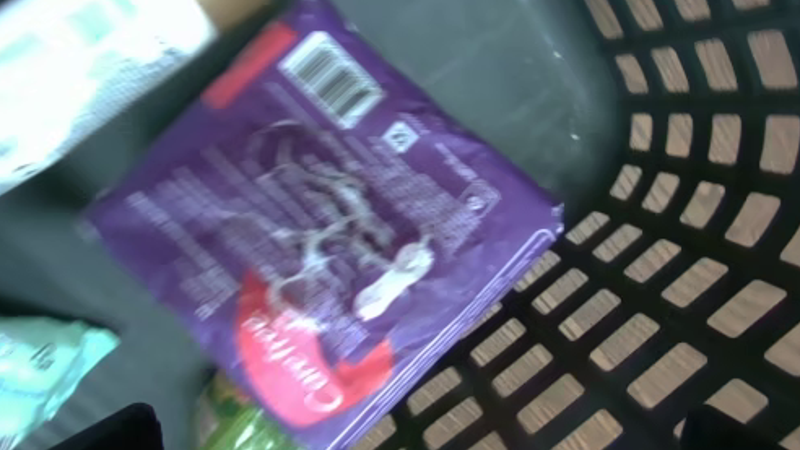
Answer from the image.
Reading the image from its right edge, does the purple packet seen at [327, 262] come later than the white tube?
no
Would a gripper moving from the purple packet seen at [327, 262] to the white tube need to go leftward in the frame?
yes
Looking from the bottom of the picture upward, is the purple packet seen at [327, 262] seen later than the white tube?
no
